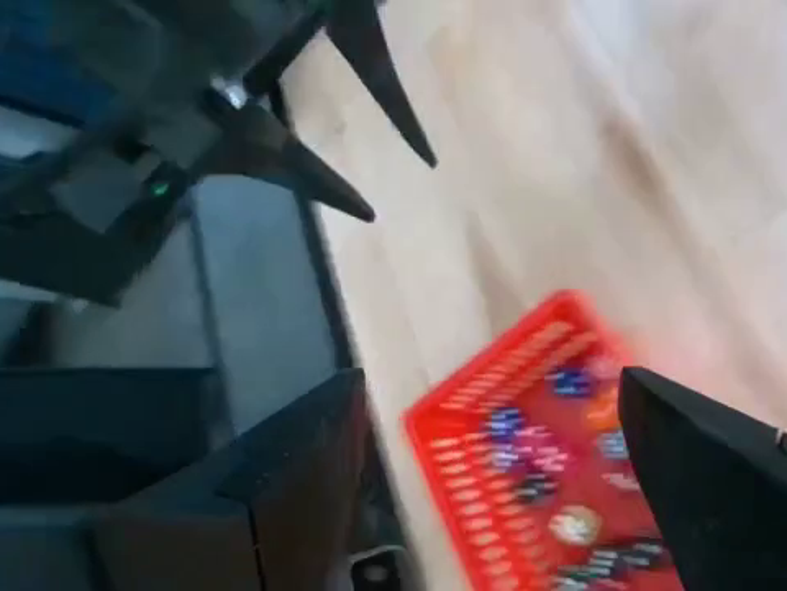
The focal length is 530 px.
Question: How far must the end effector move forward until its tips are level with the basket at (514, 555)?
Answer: Looks like 9.9 centimetres.

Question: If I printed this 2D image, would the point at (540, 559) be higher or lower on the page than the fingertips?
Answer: In the 2D image, the point at (540, 559) appears lower than the fingertips.

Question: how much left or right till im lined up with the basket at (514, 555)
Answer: Close to 1.9 centimetres right.

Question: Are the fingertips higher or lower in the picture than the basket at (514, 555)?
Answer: In the picture, the fingertips appear higher than the basket at (514, 555).

